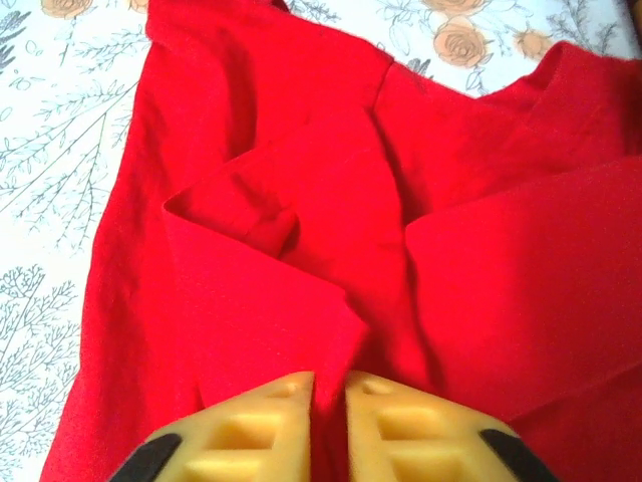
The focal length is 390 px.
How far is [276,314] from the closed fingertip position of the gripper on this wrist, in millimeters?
26

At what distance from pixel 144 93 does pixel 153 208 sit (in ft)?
0.18

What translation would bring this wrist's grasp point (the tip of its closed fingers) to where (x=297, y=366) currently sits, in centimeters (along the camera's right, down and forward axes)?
(-0.8, -0.3, 0.7)

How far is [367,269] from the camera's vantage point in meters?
0.13

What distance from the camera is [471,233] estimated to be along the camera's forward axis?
0.406 feet

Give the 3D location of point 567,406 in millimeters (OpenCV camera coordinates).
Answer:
(69, 47, 110)

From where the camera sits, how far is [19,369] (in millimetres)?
137

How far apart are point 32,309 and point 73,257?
23 mm

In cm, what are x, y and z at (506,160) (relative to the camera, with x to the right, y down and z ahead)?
(7.0, -3.1, 15.0)

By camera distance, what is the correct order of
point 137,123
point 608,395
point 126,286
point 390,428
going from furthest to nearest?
point 137,123
point 126,286
point 608,395
point 390,428

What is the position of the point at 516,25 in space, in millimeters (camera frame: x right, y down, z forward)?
(100, -112, 201)

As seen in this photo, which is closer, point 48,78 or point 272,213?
point 272,213

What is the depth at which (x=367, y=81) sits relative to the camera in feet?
0.51

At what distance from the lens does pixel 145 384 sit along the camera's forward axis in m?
0.12

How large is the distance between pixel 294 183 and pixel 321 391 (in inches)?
3.12

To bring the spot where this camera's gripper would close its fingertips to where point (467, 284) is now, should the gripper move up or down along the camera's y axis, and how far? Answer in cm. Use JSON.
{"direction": "up", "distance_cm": 2.2}

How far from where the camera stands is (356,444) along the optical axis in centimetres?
6.1

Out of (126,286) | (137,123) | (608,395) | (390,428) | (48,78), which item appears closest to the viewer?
(390,428)

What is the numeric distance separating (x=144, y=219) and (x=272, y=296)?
6.7cm

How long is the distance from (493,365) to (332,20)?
0.583ft

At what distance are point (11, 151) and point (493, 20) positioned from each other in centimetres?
23.9

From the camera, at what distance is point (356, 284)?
125 mm

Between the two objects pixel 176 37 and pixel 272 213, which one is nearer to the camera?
pixel 272 213

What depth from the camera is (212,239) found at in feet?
0.40

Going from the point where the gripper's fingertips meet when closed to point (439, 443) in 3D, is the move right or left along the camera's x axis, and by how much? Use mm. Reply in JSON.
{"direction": "right", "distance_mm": 17}

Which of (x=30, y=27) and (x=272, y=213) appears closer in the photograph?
(x=272, y=213)

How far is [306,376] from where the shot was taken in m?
0.09
